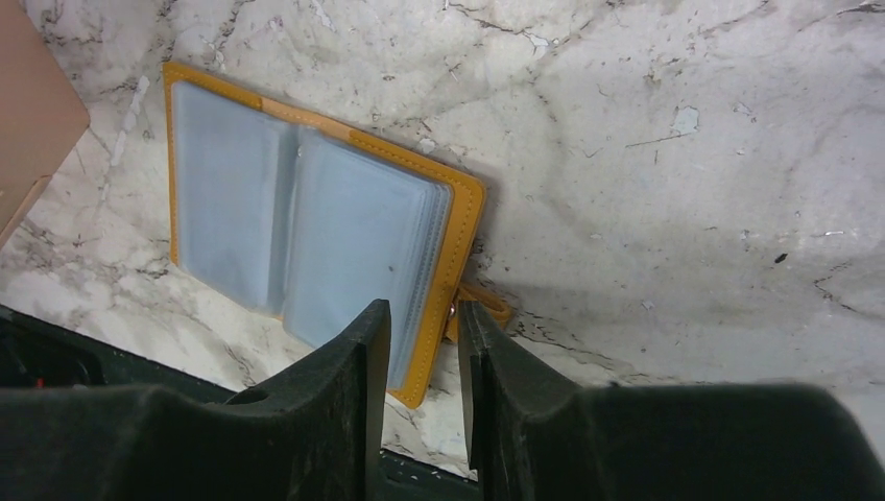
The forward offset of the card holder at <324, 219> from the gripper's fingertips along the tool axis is 4.2 centimeters.
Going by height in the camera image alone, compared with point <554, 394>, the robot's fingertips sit higher.
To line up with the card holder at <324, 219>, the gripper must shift left.
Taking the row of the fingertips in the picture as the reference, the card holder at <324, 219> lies above it.
